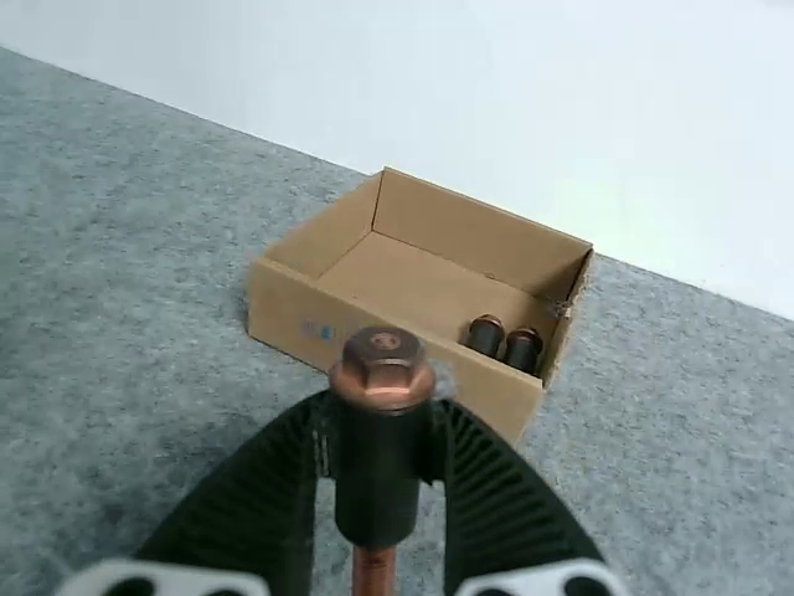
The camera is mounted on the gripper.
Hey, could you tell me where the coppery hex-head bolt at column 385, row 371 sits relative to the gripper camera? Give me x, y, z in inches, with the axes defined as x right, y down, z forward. (-0.2, 0.6, 4.2)
